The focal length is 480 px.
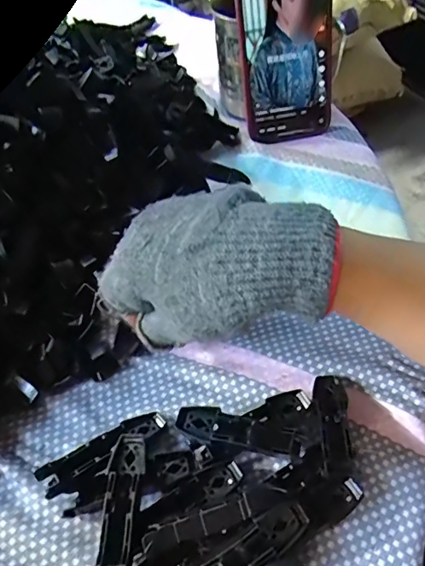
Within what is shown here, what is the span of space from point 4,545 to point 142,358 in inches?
4.78

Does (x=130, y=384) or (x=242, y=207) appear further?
(x=130, y=384)

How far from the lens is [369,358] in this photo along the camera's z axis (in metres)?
0.28

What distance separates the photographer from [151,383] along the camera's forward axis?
0.29 m

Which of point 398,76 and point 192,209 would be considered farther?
point 398,76

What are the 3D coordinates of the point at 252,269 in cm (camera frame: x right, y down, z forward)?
(1.8, -0.6, 21.8)

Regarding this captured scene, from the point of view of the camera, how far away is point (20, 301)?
0.30 metres

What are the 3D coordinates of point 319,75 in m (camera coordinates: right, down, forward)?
(0.094, -0.178, 0.427)

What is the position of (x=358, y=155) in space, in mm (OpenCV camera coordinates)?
(129, -110, 424)

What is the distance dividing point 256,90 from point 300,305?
0.27m

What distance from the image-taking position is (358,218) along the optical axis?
378mm

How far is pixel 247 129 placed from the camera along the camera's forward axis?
0.45 metres

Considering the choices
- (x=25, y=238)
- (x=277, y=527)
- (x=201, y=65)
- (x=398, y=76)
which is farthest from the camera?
(x=398, y=76)

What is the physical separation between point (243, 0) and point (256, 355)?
0.932 feet

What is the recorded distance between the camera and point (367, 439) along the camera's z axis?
0.25 metres

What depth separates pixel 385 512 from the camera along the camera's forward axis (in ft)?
0.74

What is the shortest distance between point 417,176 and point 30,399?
5.845 ft

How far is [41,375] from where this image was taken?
287 mm

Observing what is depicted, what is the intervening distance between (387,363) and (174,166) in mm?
226

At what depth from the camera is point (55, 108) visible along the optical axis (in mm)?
361

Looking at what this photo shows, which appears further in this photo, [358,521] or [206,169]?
[206,169]

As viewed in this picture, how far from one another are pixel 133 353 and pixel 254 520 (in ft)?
0.43

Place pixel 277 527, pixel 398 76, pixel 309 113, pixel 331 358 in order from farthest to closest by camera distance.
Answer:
pixel 398 76, pixel 309 113, pixel 331 358, pixel 277 527
